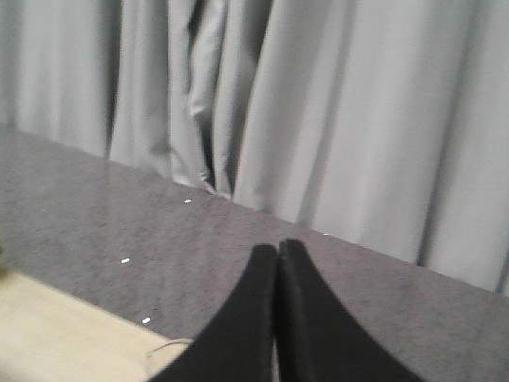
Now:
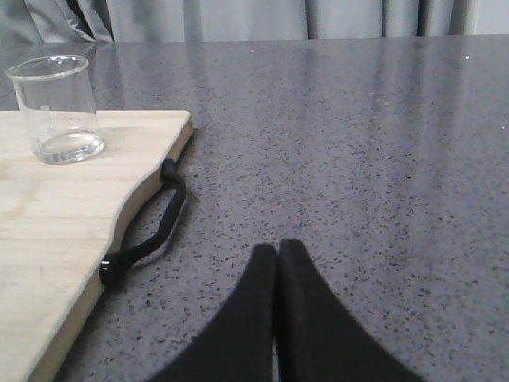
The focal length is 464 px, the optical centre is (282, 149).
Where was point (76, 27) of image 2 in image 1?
[204, 179]
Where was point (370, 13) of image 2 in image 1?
[491, 264]
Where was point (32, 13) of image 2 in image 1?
[172, 154]
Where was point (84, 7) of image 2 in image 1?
[217, 167]
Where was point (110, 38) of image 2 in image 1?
[230, 197]
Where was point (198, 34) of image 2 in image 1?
[310, 218]
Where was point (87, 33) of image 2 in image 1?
[212, 187]
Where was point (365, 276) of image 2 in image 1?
out of view
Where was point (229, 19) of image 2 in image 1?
[344, 216]
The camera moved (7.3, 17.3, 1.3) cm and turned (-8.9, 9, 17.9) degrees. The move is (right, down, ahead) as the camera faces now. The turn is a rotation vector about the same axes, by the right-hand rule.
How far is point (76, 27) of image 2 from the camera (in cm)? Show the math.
Match in image 1: (204, 179)
Lens distortion: small
Without the rotation = (204, 179) rotated by (8.9, -9, -17.9) degrees = (130, 143)
Disparity in y = 143 - 27 = 116 px
Pixels from centre = 143 - 149 = -6 px
Depth = (focal length * move down - pixels from centre * move ahead) / disparity = (464 * 17.3 - (-6) * 1.3) / 116 = (8027.2 - (-7.8)) / 116 = 8035 / 116 = 69.3 cm
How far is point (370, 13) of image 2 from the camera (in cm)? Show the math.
Match in image 1: (491, 264)
Lens distortion: small
Without the rotation = (491, 264) rotated by (8.9, -9, -17.9) degrees = (419, 133)
Disparity in y = 133 - 13 = 120 px
Pixels from centre = 133 - 149 = -16 px
Depth = (focal length * move down - pixels from centre * move ahead) / disparity = (464 * 17.3 - (-16) * 1.3) / 120 = (8027.2 - (-20.8)) / 120 = 8048 / 120 = 67.1 cm
